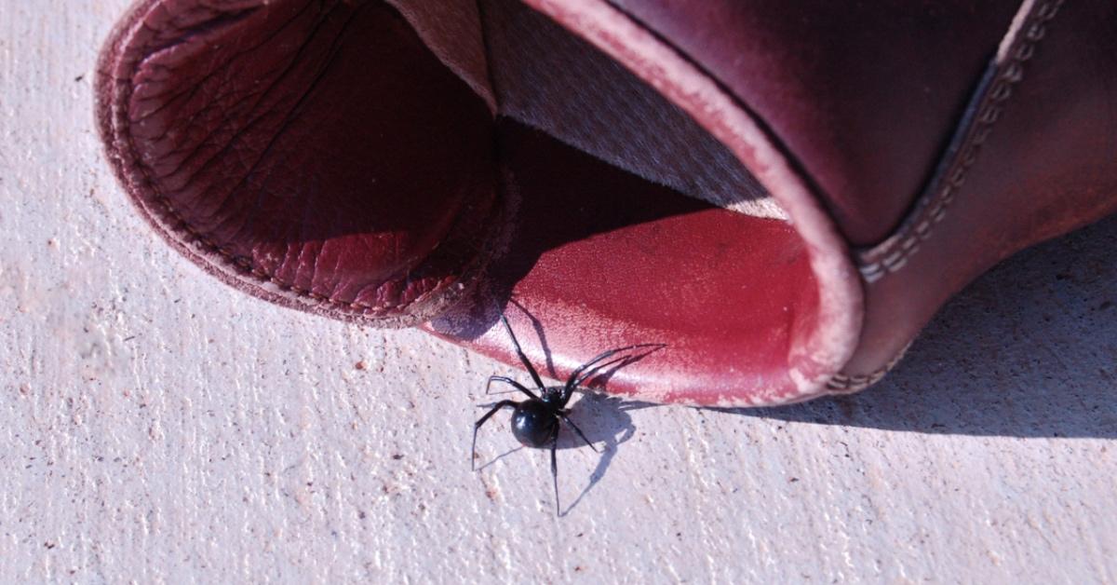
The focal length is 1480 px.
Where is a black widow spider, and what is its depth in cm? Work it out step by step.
Position in the image: (544, 407)
Endpoints: (475, 469), (622, 346)
Apparent size = sqrt((622 - 475)^2 + (469 - 346)^2) = 192 px
Real size: about 3.2 cm
Depth = focal length * real size / apparent size = 1480 * 3.2 / 192 = 24.7 cm
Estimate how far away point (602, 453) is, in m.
0.25
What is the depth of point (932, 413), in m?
0.24
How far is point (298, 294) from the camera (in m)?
0.23
